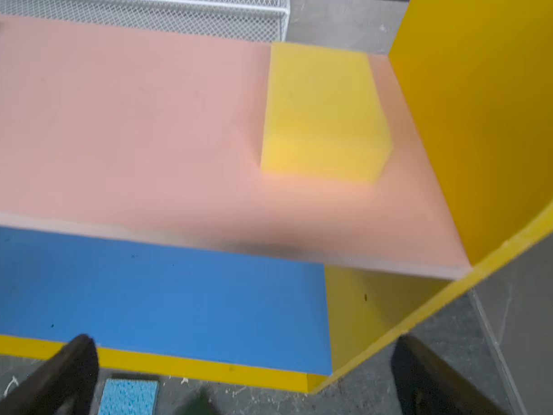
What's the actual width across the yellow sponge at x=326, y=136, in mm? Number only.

70

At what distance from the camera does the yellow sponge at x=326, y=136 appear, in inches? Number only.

6

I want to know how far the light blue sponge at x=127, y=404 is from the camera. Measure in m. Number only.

0.43

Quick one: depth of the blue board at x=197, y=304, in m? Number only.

0.39

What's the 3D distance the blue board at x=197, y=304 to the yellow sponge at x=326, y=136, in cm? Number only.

31

